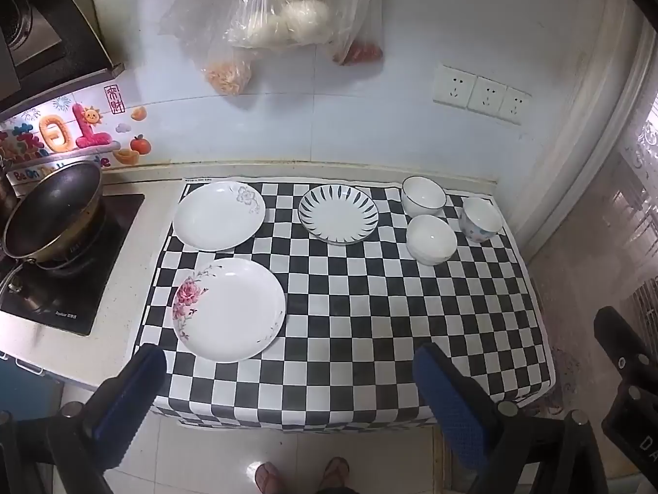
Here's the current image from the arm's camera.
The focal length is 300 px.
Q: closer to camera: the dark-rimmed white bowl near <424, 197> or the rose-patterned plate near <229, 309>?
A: The rose-patterned plate.
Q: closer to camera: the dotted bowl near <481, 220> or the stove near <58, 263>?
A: The stove.
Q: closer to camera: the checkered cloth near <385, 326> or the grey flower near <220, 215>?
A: The checkered cloth.
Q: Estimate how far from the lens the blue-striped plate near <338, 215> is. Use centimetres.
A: 70cm.
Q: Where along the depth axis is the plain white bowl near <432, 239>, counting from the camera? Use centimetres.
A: 63cm.
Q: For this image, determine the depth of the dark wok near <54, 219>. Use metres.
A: 0.63m.
